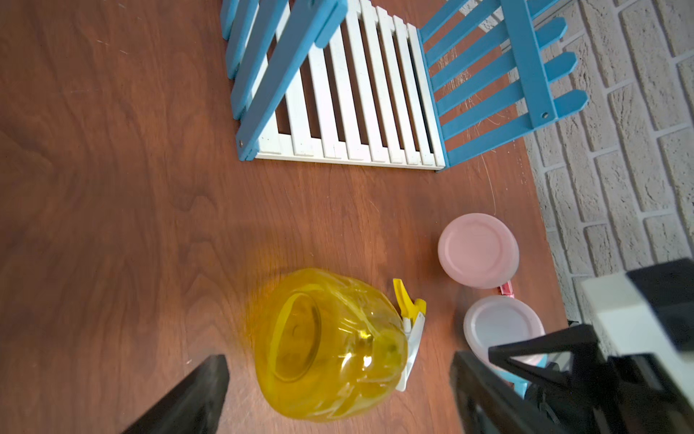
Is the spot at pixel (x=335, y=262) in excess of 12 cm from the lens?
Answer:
yes
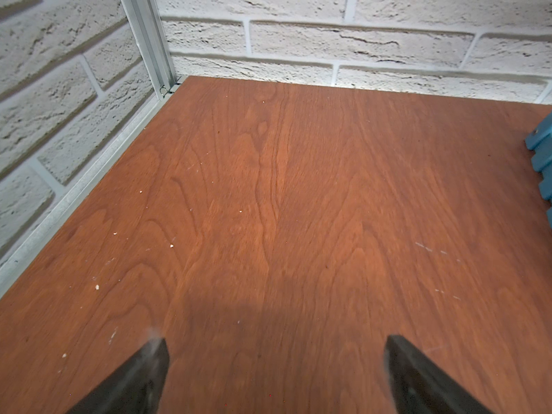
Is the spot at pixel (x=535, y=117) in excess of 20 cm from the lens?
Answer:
yes
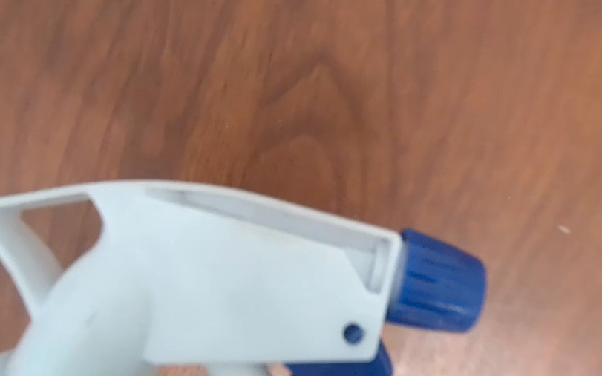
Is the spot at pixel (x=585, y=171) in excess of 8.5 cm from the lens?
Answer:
yes
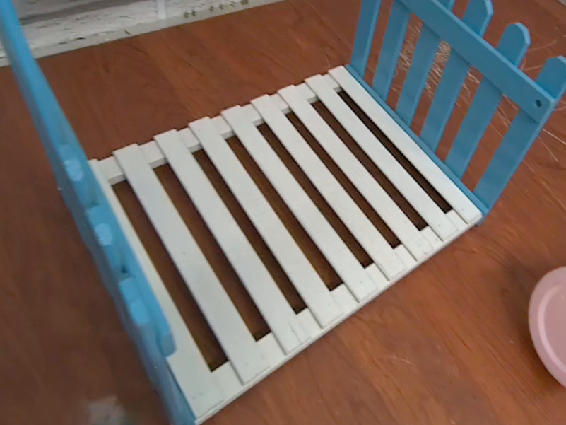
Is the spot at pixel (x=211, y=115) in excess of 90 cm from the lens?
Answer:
no
